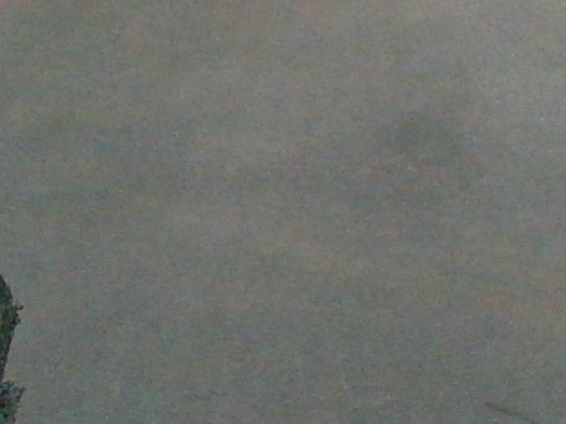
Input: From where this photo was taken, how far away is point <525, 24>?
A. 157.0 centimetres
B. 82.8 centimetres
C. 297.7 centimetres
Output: B
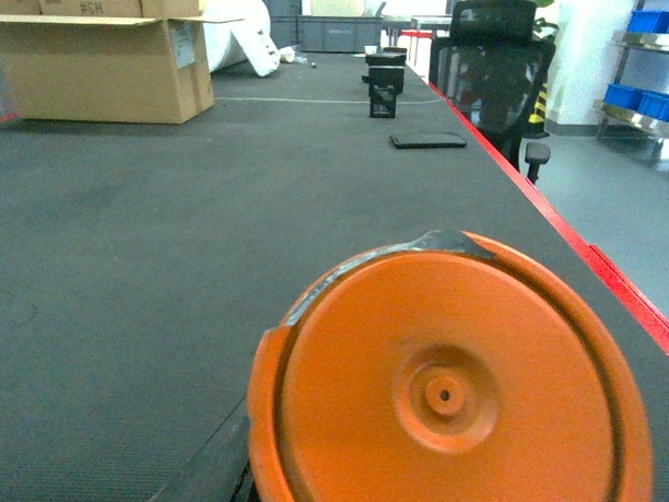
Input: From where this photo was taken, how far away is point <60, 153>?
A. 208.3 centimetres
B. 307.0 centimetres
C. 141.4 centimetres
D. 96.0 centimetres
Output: D
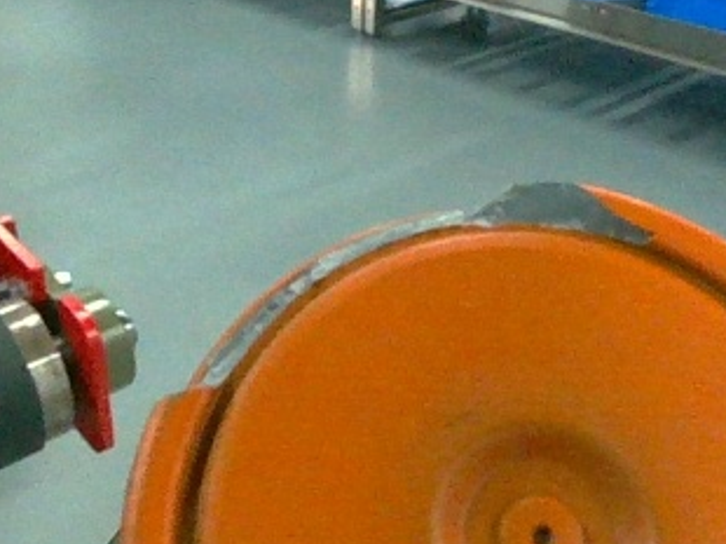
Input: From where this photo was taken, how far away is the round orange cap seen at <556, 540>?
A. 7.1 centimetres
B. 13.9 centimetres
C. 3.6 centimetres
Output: A
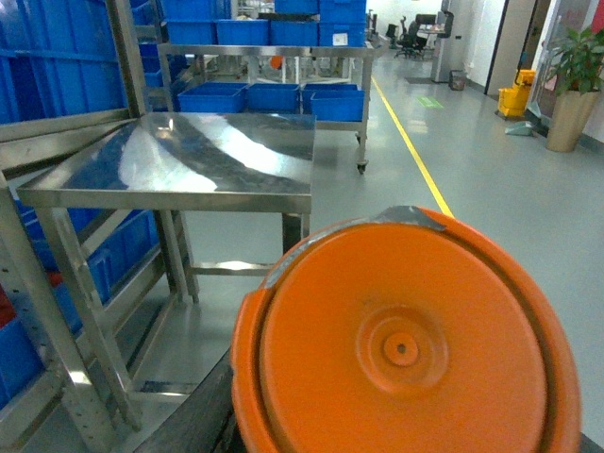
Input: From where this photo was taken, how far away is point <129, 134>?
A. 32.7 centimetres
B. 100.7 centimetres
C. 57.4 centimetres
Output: B
